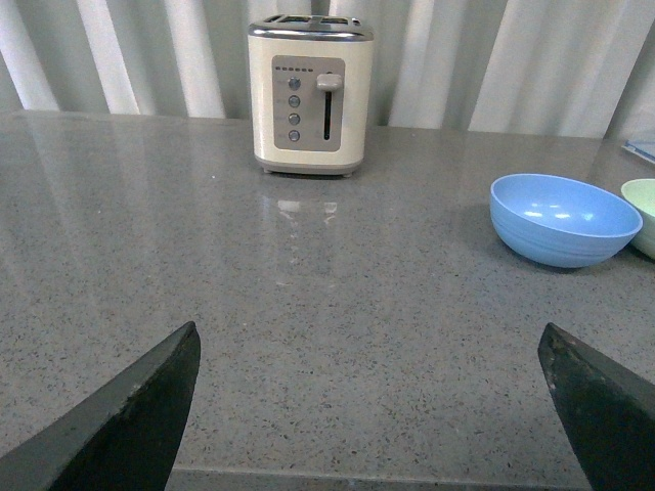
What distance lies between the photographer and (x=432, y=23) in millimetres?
680

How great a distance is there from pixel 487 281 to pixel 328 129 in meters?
0.265

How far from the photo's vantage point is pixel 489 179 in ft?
1.920

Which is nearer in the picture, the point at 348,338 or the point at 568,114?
the point at 348,338

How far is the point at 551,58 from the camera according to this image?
711 mm

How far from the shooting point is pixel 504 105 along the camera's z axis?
75.6 centimetres

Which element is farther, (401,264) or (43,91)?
(43,91)

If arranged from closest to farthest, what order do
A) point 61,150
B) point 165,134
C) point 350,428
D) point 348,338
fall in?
point 350,428 → point 348,338 → point 61,150 → point 165,134

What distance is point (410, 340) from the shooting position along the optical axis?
0.994ft

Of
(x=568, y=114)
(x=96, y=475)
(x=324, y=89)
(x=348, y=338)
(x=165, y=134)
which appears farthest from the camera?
(x=568, y=114)

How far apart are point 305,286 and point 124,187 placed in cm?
31.3

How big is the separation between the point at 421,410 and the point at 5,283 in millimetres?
353

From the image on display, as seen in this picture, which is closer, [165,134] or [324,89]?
[324,89]

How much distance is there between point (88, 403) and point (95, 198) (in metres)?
0.489

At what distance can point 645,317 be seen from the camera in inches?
13.18

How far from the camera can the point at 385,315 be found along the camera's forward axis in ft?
1.069

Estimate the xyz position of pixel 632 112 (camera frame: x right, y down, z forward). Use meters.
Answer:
(0.580, -0.265, 0.768)

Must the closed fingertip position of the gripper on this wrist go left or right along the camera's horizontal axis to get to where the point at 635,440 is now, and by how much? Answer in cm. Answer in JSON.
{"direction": "right", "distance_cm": 4.7}

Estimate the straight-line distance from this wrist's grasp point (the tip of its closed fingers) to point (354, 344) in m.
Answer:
0.202

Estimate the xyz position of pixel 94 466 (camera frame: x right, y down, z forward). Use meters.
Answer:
(-0.036, 0.033, 0.062)

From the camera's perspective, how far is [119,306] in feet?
1.067

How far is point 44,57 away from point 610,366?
3.173 ft

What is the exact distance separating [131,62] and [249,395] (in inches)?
28.26

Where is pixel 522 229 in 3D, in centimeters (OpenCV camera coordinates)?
(17.4, -2.0, 36.3)

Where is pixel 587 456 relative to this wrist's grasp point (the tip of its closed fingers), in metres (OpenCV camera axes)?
(0.045, 0.021, -0.018)

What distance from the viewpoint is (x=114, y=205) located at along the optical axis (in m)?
0.477

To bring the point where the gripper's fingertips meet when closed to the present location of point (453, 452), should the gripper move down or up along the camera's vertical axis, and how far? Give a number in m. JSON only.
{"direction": "down", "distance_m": 0.092}
